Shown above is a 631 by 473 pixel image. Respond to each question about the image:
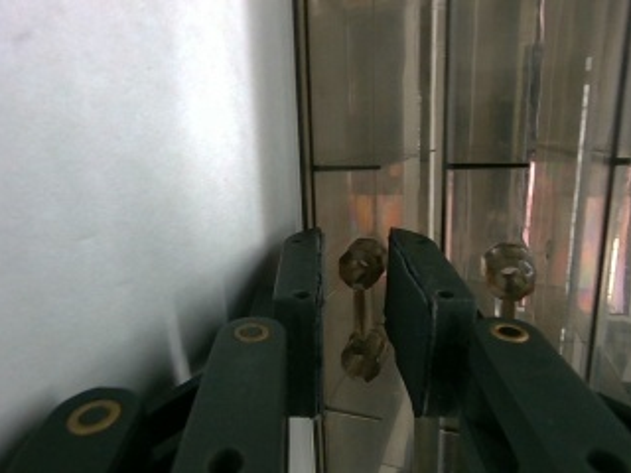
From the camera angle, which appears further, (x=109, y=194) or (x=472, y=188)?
(x=472, y=188)

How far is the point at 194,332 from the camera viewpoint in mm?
75

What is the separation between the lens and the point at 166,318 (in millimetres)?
68

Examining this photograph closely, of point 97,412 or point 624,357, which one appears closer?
point 97,412

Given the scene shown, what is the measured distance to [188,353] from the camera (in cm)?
7.4

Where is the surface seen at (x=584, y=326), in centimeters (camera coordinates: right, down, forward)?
(6.1, 2.0, 9.6)

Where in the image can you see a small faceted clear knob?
(361,263)

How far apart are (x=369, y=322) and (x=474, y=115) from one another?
53 mm

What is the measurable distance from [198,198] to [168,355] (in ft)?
0.088

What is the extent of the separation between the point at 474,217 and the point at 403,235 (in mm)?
19

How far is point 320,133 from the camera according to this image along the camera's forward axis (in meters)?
0.108

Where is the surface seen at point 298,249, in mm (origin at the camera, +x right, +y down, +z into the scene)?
(-4, 3, 92)

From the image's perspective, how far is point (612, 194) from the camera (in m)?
0.089

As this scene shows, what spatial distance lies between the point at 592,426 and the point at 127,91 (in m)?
0.072

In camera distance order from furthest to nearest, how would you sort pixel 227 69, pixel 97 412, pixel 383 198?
pixel 383 198, pixel 227 69, pixel 97 412

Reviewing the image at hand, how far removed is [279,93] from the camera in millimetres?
101

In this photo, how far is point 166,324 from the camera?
0.068m

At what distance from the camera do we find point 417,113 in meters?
0.099
